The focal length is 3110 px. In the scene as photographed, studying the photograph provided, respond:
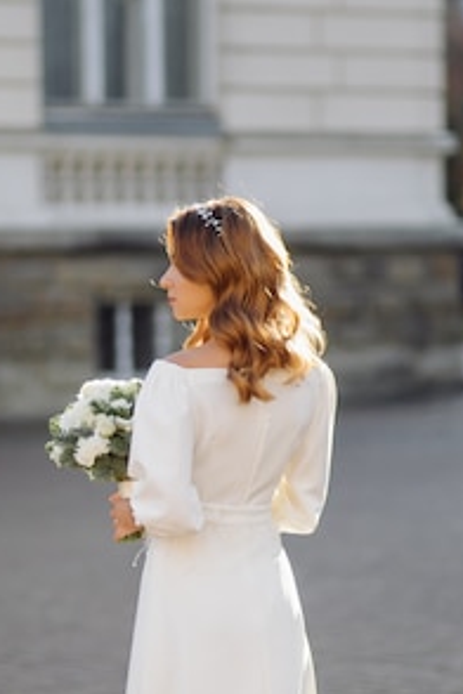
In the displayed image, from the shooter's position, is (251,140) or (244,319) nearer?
(244,319)

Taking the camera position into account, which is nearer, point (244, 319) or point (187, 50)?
point (244, 319)

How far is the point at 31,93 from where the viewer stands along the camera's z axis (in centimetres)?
2584

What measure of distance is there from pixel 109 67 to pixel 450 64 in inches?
1485

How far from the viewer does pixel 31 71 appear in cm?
2581

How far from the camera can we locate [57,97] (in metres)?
26.6

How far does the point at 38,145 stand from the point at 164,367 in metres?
19.7

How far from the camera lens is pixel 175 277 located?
620 centimetres

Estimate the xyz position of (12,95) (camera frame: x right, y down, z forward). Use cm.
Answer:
(-181, -208, 2572)

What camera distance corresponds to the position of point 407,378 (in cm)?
2821

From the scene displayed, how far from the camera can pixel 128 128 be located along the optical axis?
2652cm

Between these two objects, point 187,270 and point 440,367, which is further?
point 440,367

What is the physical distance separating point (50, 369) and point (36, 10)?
298cm

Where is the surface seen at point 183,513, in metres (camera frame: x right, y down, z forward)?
(-0.10, 0.33, 6.14)

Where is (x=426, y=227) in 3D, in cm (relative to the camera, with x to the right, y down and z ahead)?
(175, -107, 2793)

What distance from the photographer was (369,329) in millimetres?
27645

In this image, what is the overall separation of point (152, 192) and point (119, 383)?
20.0 metres

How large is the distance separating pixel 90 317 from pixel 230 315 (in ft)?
65.7

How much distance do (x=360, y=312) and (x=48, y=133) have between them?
136 inches

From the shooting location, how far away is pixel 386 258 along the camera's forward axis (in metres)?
27.7

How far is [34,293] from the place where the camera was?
2579 centimetres
